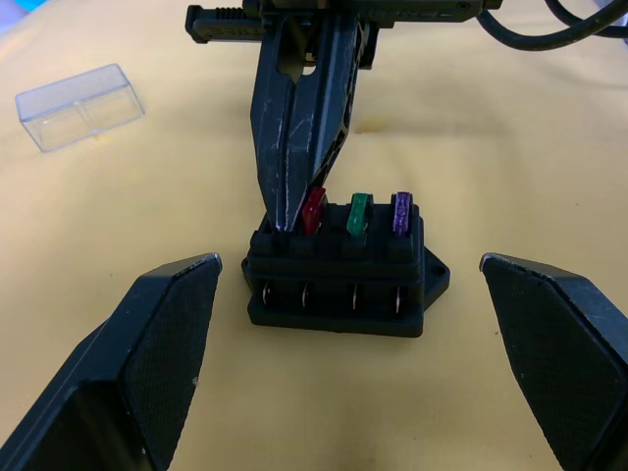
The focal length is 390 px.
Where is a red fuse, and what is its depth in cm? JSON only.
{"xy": [314, 208], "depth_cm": 12.9}
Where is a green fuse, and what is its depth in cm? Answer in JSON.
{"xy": [359, 212], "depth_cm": 12.9}
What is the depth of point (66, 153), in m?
0.22
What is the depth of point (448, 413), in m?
0.12
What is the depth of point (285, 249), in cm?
13.3
